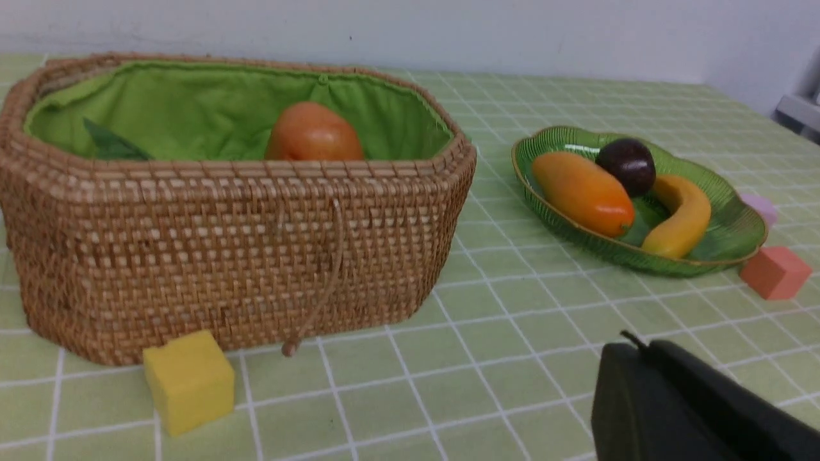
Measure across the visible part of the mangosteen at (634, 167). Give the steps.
Real span ≈ 6.0 cm
Opposite edges: (609, 143), (652, 185)
Span in the image = √((652 − 609)² + (185 − 143)²) = 60 px
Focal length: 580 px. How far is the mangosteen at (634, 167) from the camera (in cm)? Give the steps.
Depth = focal length × real span / span in the image = 580 × 6.0 / 60 = 58.0 cm
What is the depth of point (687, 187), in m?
0.586
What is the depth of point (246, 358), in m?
0.346
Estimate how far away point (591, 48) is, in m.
0.942
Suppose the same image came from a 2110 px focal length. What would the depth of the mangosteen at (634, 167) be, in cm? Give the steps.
Depth = focal length × real span / span in the image = 2110 × 6.0 / 60 = 211.0 cm
